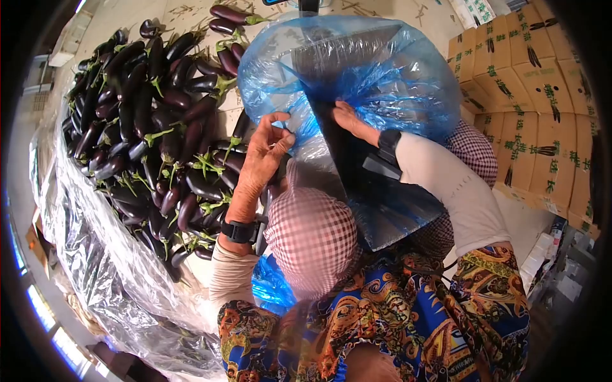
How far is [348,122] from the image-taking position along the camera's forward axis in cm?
34.9

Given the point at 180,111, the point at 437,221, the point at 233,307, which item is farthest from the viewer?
the point at 180,111

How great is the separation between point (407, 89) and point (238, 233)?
33.6cm

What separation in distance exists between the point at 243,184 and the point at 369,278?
0.25m

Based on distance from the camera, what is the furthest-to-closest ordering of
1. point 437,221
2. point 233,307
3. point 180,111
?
point 180,111 > point 437,221 > point 233,307

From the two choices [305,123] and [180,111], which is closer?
[305,123]

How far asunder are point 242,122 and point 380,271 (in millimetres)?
528

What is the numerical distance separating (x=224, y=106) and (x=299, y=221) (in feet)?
1.82

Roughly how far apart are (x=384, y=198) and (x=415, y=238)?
0.379 ft

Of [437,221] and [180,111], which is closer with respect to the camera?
[437,221]

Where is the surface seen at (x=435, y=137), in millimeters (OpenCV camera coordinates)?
(222, -74, 280)

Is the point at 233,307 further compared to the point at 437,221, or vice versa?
the point at 437,221

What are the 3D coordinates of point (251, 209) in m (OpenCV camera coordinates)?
(-0.094, 0.049, 0.317)

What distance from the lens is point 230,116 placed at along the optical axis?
59.6cm

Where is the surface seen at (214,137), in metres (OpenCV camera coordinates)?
(-0.303, -0.138, 0.576)

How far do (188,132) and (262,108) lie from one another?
32.5cm

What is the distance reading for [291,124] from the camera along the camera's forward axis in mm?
349

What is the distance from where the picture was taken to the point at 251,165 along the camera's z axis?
30.5 cm

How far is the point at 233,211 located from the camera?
0.989 ft

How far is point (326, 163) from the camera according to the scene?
1.080 ft

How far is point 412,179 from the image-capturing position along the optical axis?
0.29 meters

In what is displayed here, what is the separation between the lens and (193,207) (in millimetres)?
548

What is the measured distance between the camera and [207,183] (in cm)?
55.7
